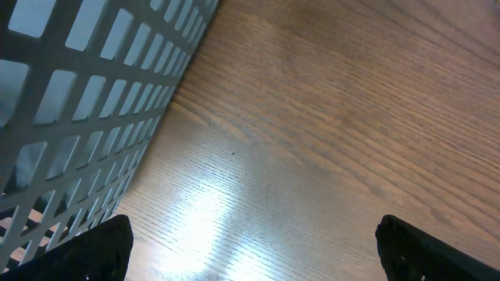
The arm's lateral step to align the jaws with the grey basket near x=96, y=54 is 8 cm to the left.
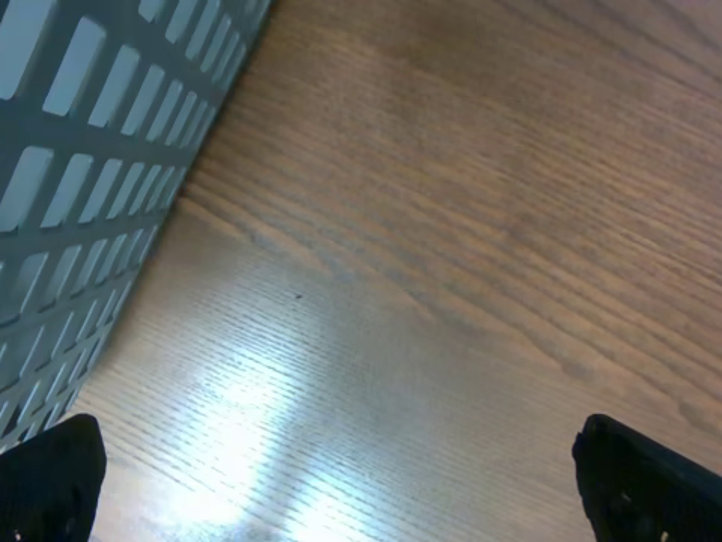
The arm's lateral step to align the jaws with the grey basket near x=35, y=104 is 7 cm to the left.
